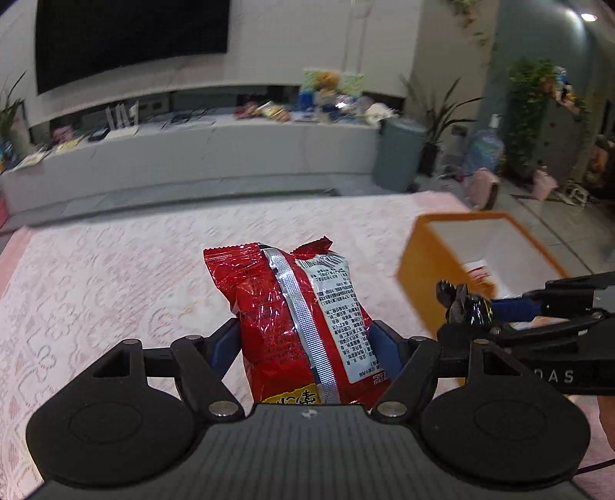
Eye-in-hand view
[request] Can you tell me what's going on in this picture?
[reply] A black gripper holds a shiny red package above a table with a patterned cloth and an open box, in a room with a large dark screen on the wall.
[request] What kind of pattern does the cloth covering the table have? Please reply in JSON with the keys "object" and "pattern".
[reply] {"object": "tablecloth", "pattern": "small repeated prints scattered on a pale background"}
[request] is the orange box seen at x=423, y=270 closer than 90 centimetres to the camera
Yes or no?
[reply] yes
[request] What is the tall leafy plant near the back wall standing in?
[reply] A dark pot
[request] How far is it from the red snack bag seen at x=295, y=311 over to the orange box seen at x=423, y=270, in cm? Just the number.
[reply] 27
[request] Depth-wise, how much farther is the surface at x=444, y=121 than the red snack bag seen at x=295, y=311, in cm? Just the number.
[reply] 142
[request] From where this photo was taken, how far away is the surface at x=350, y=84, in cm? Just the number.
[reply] 148
